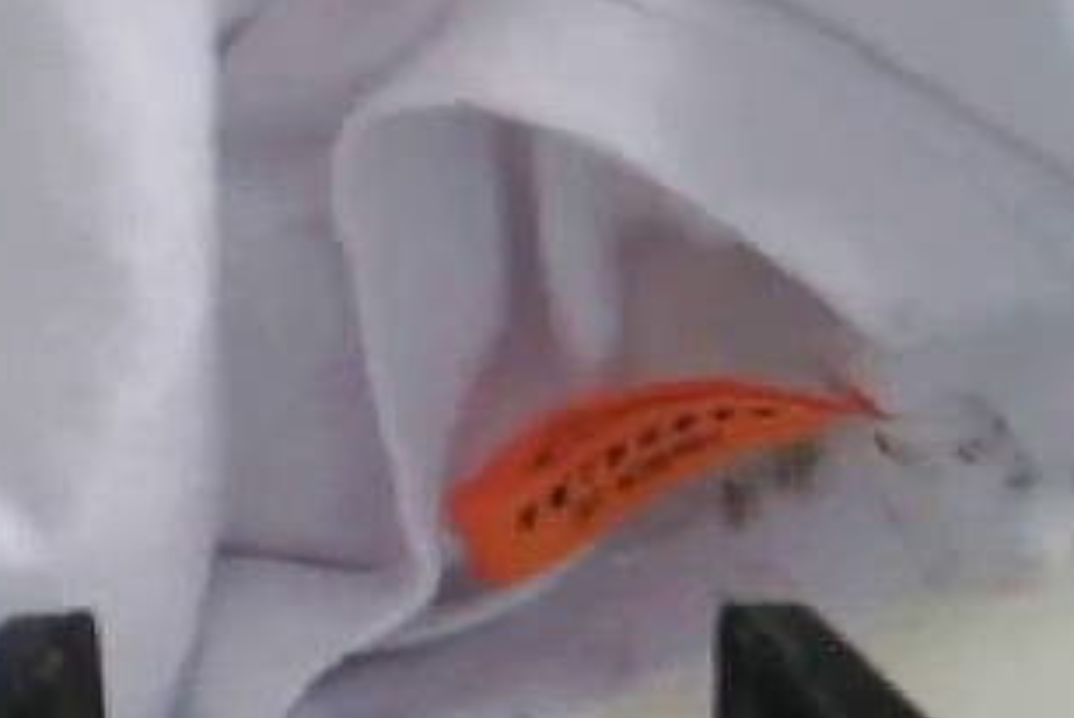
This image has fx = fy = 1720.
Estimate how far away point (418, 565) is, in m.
0.224
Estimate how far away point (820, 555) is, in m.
0.238
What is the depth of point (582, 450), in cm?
22.3
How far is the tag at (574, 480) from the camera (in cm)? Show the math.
Actual size ≈ 4.6 cm
Opposite edges: (457, 535), (777, 385)
Apparent size = √((777 - 457)² + (535 - 385)²) = 353 px
Distance = focal length × actual size / apparent size = 1720 × 4.6 / 353 = 22.4 cm
